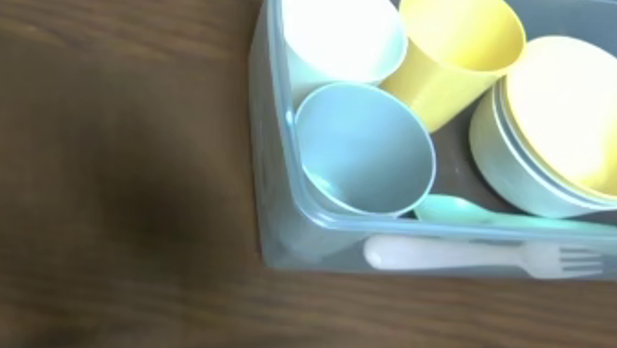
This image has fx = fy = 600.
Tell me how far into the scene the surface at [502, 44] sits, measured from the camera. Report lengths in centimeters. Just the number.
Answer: 38.3
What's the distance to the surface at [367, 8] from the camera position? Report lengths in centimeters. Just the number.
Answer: 35.7
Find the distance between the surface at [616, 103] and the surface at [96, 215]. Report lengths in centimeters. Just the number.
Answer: 34.5
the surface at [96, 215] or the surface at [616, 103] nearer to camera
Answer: surface at [96, 215]
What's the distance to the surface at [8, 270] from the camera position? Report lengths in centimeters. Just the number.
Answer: 29.8
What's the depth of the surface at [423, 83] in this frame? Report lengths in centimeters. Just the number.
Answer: 36.6
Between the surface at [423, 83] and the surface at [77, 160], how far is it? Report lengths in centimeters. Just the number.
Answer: 21.0
